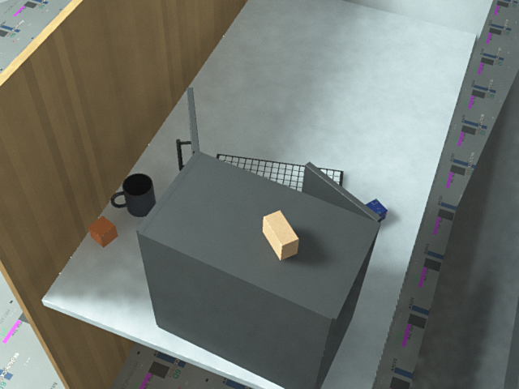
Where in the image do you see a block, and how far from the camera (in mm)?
[103, 231], 1603 mm

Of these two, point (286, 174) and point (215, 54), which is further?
point (215, 54)

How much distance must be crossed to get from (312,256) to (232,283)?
0.154 metres

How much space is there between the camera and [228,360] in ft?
4.750

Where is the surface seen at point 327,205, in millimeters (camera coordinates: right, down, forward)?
(131, 21, 1248)

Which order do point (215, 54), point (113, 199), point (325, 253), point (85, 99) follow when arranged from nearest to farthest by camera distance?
point (325, 253) → point (85, 99) → point (113, 199) → point (215, 54)

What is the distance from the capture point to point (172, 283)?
4.224ft

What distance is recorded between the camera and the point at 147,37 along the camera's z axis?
176.1 cm

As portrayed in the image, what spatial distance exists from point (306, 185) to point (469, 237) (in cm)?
95.7

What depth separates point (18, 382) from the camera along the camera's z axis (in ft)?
7.738

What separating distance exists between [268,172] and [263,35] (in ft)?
2.017

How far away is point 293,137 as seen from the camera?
1.884 meters

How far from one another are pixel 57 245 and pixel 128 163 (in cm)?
35.9

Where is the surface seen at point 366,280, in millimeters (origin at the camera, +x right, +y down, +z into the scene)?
(265, 213, 1592)

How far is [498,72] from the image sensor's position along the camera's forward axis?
3.491 metres

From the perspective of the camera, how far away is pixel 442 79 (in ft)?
6.747

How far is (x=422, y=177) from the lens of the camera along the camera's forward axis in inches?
70.94

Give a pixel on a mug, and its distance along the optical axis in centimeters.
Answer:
(136, 189), 171.4 centimeters

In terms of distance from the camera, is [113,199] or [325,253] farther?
[113,199]
